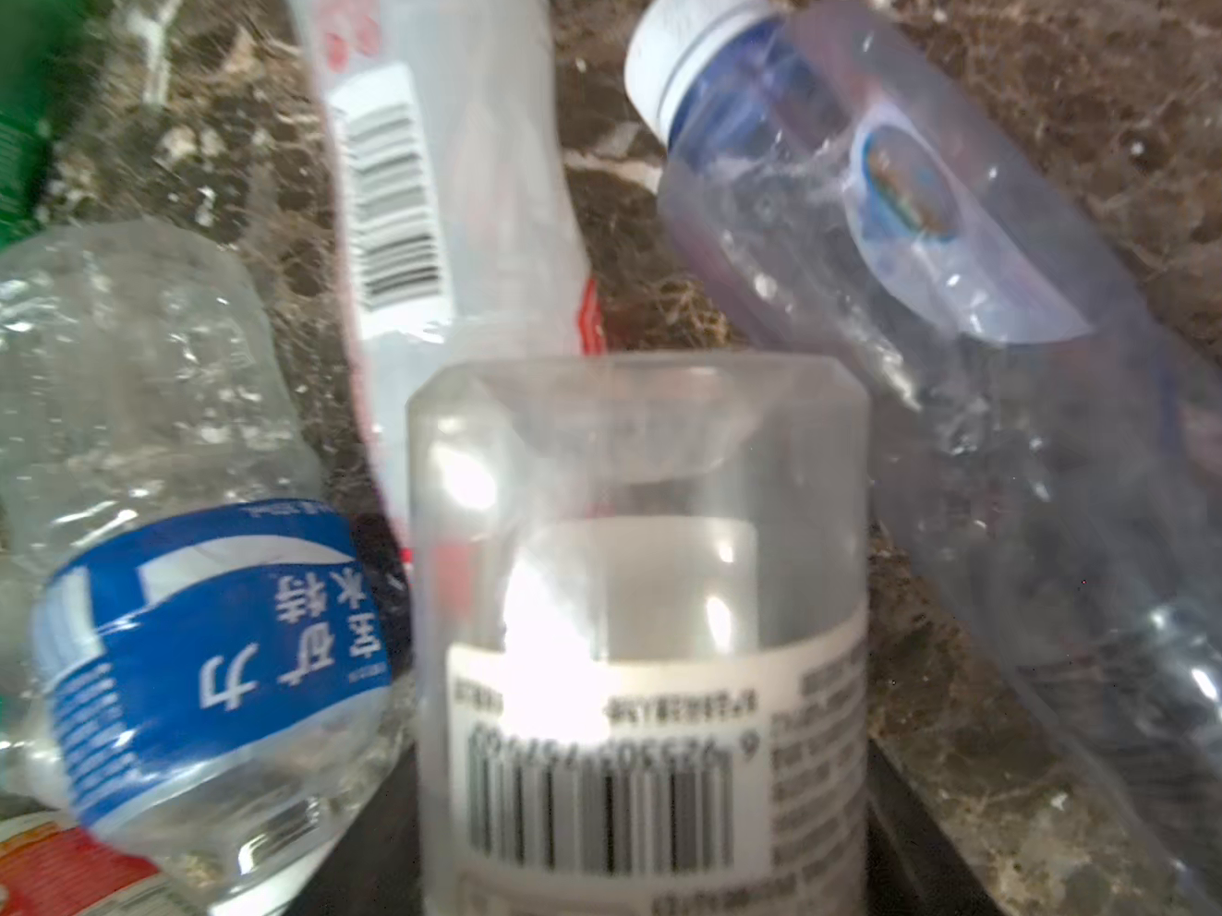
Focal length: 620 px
<question>Tapping the blue-capped bottle at <204, 635> on its left edge sends it which way, away from the centre or toward the centre of the image?</question>
<answer>toward the centre</answer>
<question>Were both items moved onto the same ray from the camera without changing their distances, which would be the occluder, the blue-capped bottle at <204, 635> or the labelled bottle at <672, 685>?</question>
<answer>the labelled bottle</answer>
<question>Scanning the image like a line of Arabic text, which would you come to first, the labelled bottle at <672, 685> or the blue-capped bottle at <204, 635>?</question>
<answer>the labelled bottle</answer>
<question>Suppose both were swapped for identical balls at the same spots. Which ball would appear larger, the blue-capped bottle at <204, 635> or the labelled bottle at <672, 685>?</question>
<answer>the labelled bottle</answer>
